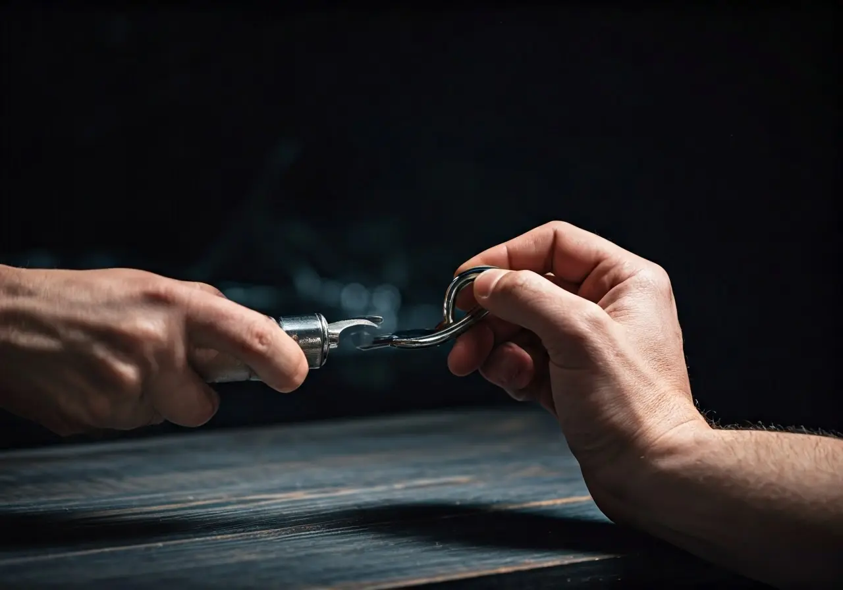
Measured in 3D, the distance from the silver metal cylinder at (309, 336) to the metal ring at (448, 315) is 4 inches.
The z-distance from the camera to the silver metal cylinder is 22 inches.
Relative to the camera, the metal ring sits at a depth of 25 inches.
